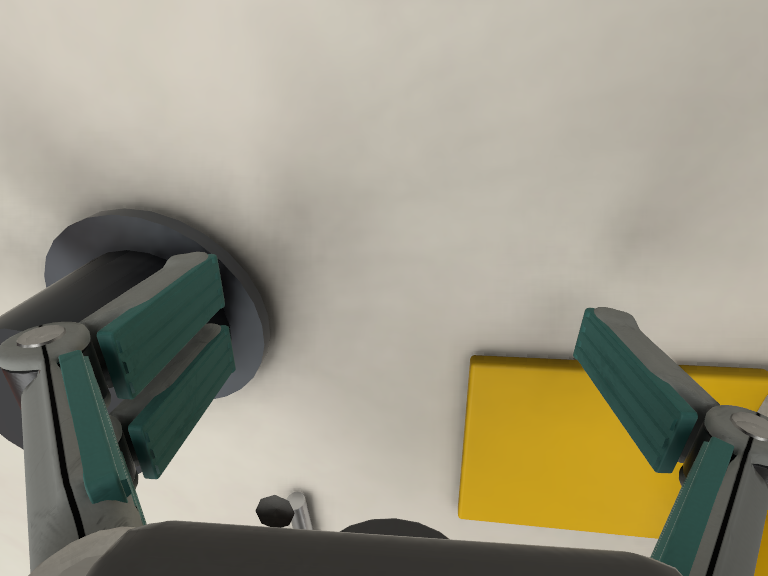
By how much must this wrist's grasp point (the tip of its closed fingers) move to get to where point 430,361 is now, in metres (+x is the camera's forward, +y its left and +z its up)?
(0.055, -0.016, -0.022)

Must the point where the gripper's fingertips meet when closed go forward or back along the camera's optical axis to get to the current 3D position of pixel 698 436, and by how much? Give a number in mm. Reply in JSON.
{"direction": "back", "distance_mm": 46}

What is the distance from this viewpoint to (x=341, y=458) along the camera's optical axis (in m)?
0.23

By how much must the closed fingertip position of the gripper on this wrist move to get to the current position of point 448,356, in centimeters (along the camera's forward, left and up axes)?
(5.2, -2.4, -1.9)

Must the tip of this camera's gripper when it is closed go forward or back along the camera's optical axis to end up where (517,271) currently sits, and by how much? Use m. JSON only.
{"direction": "forward", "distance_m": 0.026}

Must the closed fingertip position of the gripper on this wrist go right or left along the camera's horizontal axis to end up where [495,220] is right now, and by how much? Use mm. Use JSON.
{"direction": "right", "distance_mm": 36}

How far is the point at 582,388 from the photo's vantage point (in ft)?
0.57

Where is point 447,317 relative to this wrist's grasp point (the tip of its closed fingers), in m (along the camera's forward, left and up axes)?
(0.041, -0.022, 0.000)

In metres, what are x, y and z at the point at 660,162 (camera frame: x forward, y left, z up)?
(0.132, -0.091, 0.041)

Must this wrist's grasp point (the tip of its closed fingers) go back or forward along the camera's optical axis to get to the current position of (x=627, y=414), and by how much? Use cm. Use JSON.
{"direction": "back", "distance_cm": 3.0}

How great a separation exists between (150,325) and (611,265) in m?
0.15

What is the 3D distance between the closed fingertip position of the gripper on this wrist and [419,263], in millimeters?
38

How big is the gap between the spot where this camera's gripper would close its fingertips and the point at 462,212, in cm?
5.0

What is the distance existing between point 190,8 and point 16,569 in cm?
52.8

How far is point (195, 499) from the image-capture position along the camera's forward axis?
0.28m

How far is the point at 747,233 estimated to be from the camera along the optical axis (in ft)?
0.46

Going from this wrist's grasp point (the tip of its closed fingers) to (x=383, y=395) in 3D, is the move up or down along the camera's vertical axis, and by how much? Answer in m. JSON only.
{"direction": "down", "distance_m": 0.042}

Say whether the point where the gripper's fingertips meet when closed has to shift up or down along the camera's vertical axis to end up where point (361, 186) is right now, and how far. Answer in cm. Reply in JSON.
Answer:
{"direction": "up", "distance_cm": 5.0}

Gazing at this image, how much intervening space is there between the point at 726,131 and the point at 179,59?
0.18 metres

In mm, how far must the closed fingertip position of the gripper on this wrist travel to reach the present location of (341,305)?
51
